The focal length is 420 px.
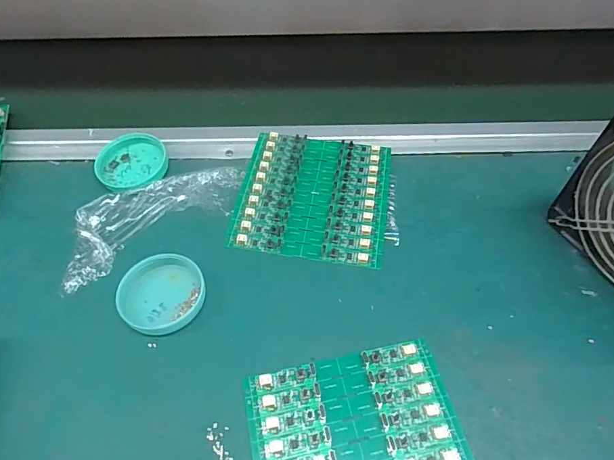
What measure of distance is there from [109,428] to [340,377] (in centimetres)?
15.7

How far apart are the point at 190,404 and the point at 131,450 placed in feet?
0.142

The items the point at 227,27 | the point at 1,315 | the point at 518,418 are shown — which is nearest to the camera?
the point at 518,418

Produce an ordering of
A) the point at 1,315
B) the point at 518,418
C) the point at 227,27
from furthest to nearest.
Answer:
the point at 227,27, the point at 1,315, the point at 518,418

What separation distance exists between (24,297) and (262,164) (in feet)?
0.749

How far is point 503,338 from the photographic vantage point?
312 mm

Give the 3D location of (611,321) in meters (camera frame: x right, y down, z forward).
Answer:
(0.230, 0.069, 0.319)

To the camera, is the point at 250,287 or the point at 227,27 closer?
the point at 250,287

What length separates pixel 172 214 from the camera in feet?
1.265

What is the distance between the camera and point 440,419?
27.9 centimetres

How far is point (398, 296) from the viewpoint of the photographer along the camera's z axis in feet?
1.103

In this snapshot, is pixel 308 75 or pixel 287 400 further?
pixel 308 75

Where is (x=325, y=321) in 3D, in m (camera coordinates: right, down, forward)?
(0.014, 0.071, 0.325)

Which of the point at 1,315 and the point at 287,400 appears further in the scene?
the point at 1,315

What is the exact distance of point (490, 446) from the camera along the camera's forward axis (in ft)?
0.888

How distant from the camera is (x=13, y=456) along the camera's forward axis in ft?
0.882

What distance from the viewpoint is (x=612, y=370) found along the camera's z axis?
0.298m

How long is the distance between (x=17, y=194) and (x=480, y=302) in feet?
1.412

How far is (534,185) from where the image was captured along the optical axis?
396 millimetres

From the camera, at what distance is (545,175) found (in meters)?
0.401

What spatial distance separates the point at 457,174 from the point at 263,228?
0.646 ft

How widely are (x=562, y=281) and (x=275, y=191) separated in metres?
0.255

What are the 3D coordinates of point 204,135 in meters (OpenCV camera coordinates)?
(-0.106, -0.098, 0.440)
